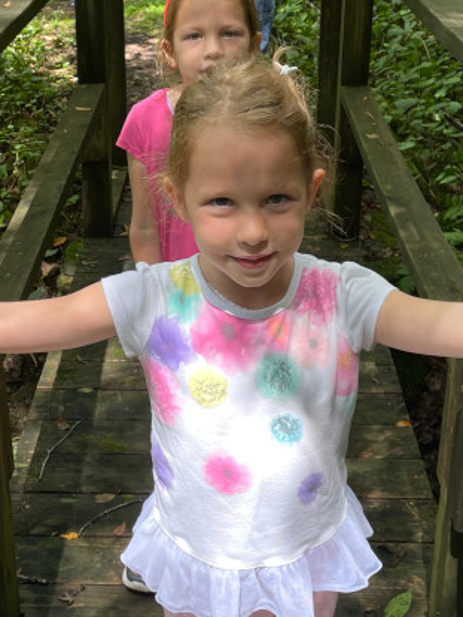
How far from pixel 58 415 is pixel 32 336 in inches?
73.5

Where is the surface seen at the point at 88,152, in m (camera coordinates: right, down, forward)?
(-0.59, -0.64, 4.25)

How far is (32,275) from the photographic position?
272 cm

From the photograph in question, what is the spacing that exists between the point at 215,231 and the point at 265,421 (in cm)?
31

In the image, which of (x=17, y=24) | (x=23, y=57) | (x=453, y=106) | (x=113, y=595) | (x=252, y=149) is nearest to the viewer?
(x=252, y=149)

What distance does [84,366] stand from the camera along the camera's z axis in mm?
3690

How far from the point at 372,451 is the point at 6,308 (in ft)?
6.13

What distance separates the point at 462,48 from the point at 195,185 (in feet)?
2.79

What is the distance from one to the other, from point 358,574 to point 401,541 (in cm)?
124

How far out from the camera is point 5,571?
8.10 ft

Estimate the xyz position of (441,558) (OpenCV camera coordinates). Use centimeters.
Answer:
(48, 57, 254)

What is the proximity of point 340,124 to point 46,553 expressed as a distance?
2.20m

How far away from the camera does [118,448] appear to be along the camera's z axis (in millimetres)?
3301

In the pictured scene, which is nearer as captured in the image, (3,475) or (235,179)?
(235,179)

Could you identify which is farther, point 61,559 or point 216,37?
point 61,559

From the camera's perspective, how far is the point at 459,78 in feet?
18.0

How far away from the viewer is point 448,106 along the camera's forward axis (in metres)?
5.12

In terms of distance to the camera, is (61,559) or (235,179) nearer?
(235,179)

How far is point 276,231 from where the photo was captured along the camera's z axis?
4.84ft

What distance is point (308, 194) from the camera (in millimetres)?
1552

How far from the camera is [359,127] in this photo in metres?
3.76

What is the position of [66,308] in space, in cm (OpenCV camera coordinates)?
(-26, 0, 163)

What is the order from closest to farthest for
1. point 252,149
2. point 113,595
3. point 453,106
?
point 252,149 < point 113,595 < point 453,106
